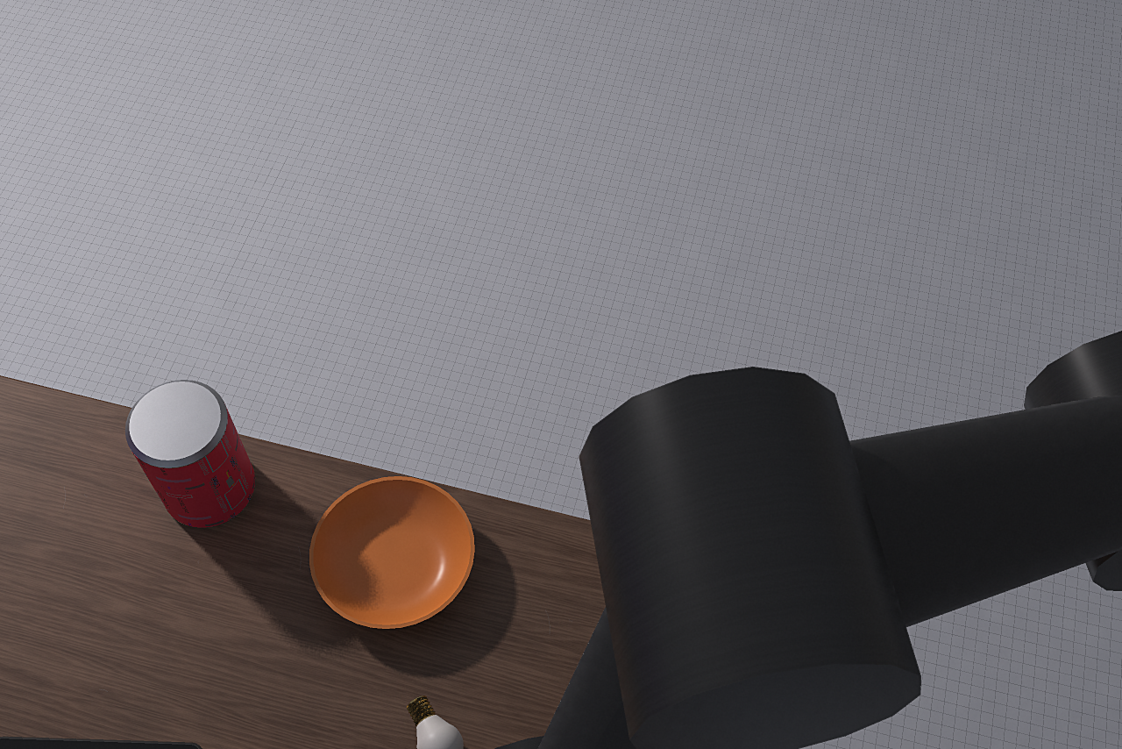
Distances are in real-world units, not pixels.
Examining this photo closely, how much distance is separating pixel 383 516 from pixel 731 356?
114.6 centimetres

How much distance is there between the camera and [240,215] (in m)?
2.222

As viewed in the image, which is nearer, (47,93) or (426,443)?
(426,443)

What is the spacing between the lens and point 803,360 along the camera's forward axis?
2.067m

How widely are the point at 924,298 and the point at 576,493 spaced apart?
0.680 meters

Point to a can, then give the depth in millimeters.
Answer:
(191,452), 925 millimeters

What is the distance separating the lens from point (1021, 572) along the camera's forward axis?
0.532 meters

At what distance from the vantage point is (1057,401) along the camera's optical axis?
26.84 inches

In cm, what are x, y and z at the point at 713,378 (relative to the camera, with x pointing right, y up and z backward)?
(5.3, -0.1, -44.3)

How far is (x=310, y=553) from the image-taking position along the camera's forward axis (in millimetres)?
972

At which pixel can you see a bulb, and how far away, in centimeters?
(432, 727), 90.3 centimeters

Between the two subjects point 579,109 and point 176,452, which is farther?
point 579,109

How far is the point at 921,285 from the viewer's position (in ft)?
7.037

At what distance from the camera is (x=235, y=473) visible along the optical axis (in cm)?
97.9

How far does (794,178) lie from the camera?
2266 millimetres

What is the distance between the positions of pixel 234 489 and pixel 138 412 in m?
0.097

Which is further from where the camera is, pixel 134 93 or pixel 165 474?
pixel 134 93

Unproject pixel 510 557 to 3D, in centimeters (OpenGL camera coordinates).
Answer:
(-3.9, -14.2, -100.1)

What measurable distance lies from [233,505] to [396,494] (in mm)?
126
